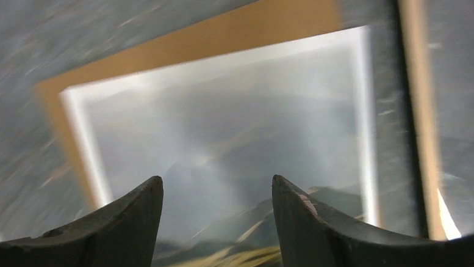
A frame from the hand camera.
Under 100mm from my fingertips to the thin brown board near (271, 21)?
A: No
B: Yes
Answer: A: No
